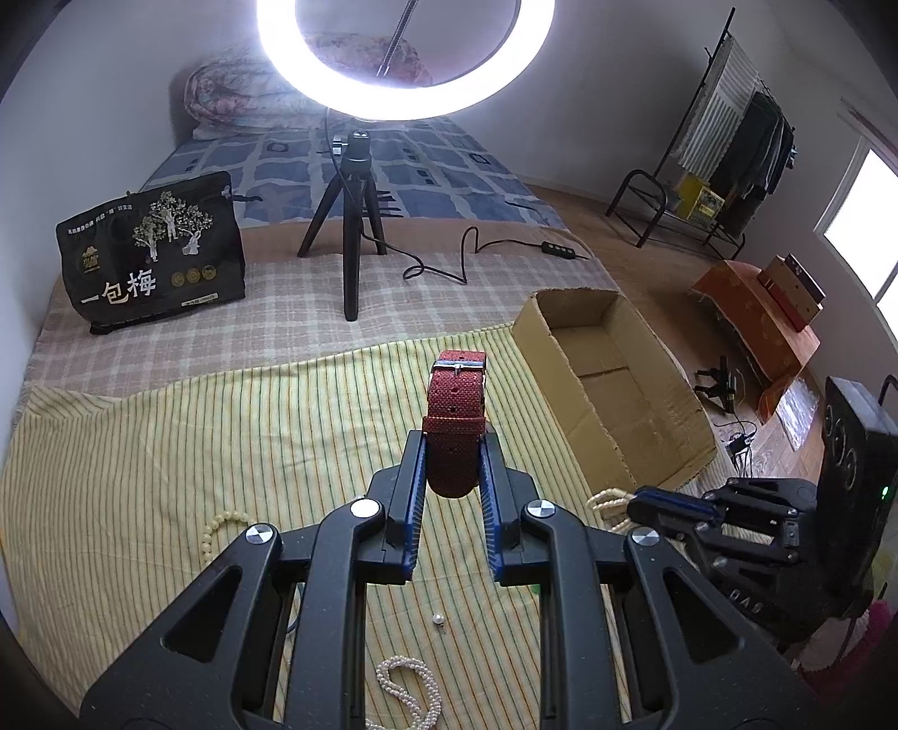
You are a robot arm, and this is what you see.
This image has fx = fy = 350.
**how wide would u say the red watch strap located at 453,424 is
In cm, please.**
Approximately 2.1 centimeters

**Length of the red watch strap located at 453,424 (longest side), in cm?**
Approximately 5.6 centimeters

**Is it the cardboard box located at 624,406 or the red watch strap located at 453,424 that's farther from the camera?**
The cardboard box

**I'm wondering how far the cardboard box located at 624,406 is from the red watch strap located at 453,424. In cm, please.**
Approximately 35.0 centimeters

